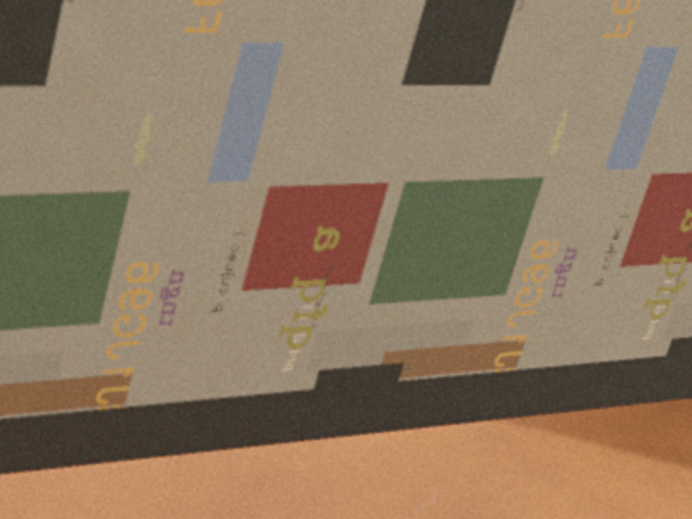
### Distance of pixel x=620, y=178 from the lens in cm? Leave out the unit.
39.6

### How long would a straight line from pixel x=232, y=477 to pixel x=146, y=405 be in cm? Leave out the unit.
26.4

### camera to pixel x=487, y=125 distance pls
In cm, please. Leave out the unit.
37.3

